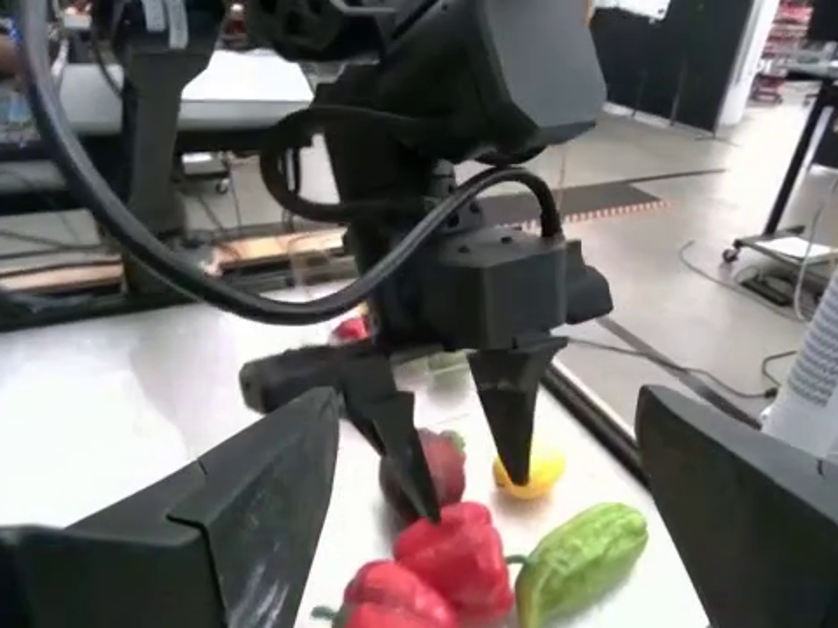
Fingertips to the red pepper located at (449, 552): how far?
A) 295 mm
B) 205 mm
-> A
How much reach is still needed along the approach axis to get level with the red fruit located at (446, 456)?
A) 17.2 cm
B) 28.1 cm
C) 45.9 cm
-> B
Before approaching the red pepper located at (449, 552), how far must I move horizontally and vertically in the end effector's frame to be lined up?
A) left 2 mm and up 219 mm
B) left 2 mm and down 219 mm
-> B
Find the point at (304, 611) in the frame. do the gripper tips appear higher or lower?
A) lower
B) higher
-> B
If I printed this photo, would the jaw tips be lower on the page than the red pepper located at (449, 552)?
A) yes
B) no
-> B
